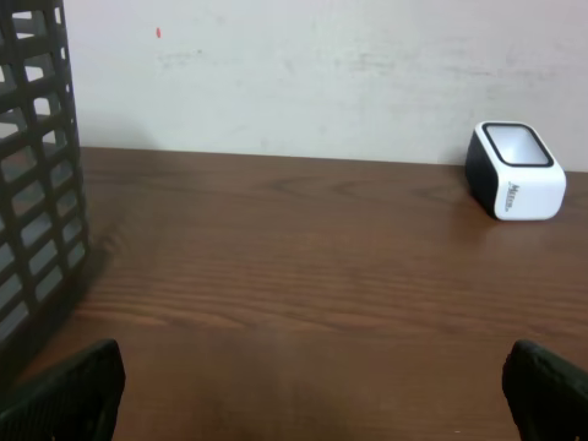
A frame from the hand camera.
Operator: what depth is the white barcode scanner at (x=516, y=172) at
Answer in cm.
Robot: 44.5
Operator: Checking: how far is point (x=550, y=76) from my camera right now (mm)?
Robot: 533
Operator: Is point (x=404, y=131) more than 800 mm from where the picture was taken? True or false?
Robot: False
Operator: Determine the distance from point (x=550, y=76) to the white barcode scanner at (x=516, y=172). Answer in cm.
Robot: 19.8
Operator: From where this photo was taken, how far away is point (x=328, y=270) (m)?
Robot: 0.383
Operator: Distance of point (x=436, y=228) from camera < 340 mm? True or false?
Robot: False
